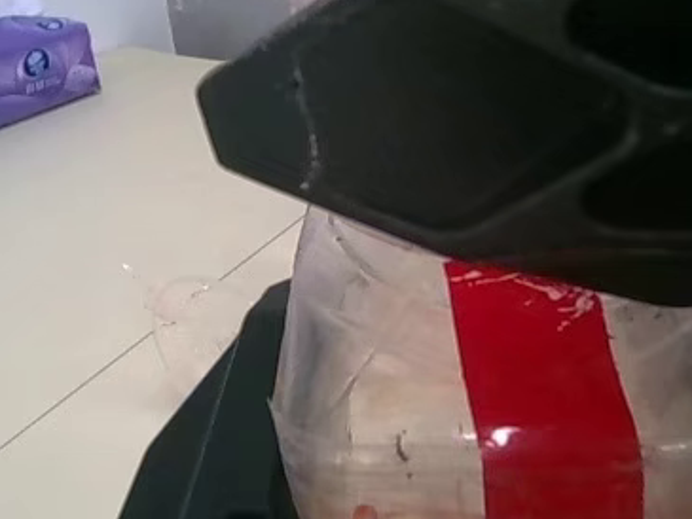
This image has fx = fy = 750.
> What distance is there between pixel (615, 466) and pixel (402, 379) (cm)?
1.8 cm
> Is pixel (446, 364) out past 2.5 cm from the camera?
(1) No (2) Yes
(2) Yes
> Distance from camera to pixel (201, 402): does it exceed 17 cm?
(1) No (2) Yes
(1) No
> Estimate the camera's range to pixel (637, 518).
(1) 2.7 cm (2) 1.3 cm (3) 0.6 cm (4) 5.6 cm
(4) 5.6 cm
